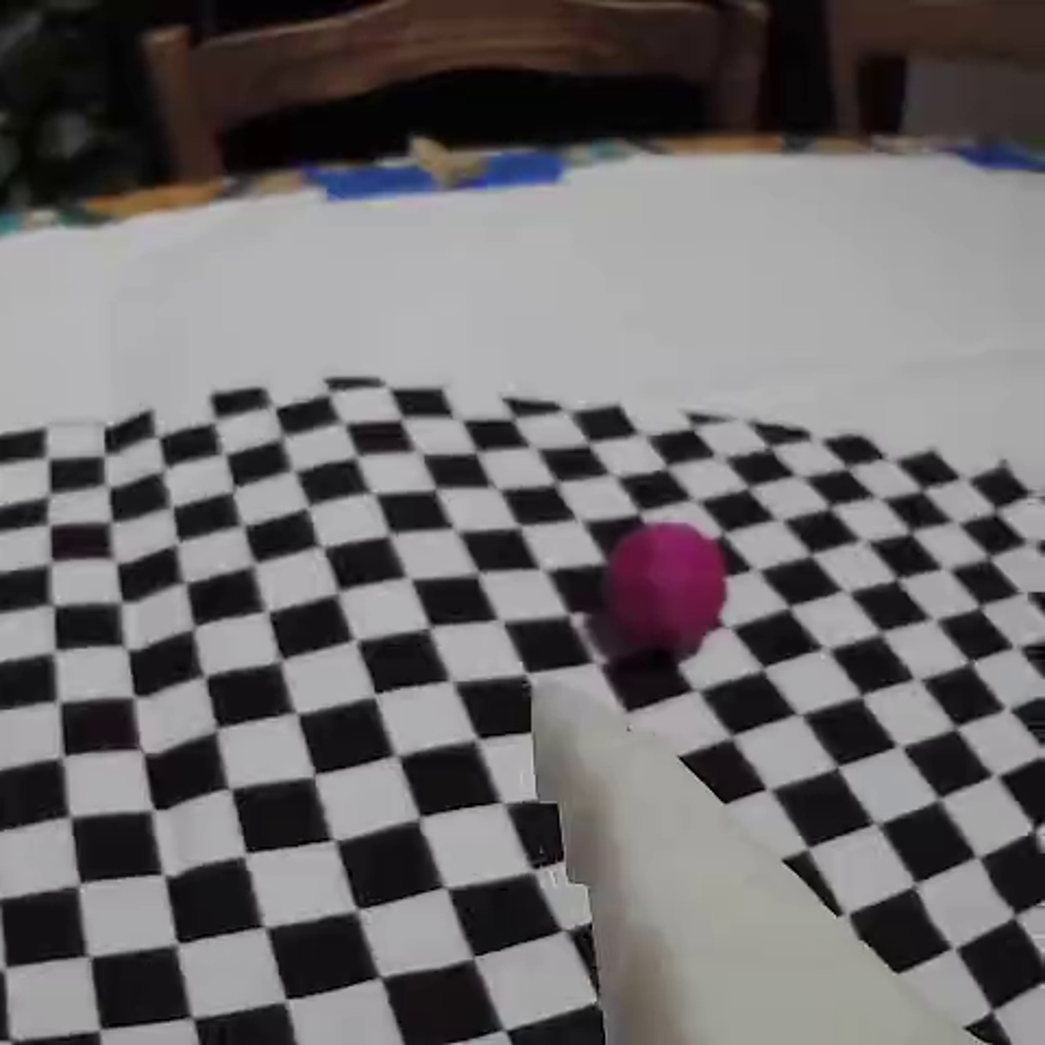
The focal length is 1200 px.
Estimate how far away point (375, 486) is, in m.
0.367
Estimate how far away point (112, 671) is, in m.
0.306
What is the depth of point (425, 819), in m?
0.266
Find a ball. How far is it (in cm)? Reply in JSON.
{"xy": [665, 580], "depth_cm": 29.7}
